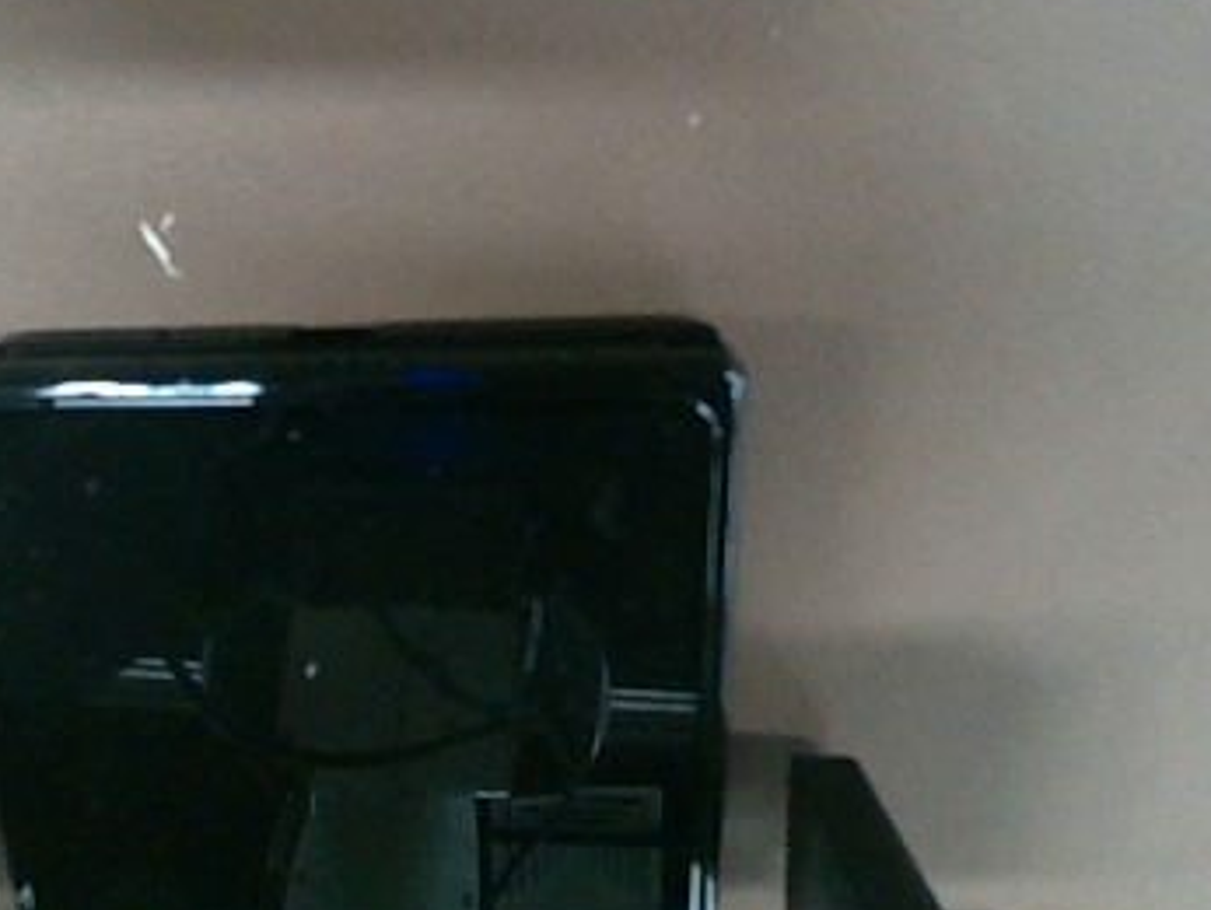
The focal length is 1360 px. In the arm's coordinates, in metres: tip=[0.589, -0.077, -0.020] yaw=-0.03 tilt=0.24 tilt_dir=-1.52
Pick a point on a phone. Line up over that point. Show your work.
Phone: at (348, 610)
Spot straight below the gripper: (402, 785)
Error right in the image ≈ -0.002 m
Error up in the image ≈ 0.043 m
Image right, in the arm's axes = (cos(yaw), sin(yaw)) = (cos(-0.03), sin(-0.03)) = (1.000, -0.030)
Image up, in the arm's axes = (-sin(yaw), cos(yaw)) = (0.030, 1.000)
Move = error right × image right + error up × image up = -0.002 × (1.000, -0.030) + 0.043 × (0.030, 1.000) = (-0.001, 0.043) m
Goal = tip + move = (0.589, -0.077) + (-0.001, 0.043) = (0.588, -0.034) m
Length of the move = √((-0.001)² + 0.043²) = 0.043 m
Lined up before the move (within 0.02 m)? 0.043 ≥ 0.02, so no
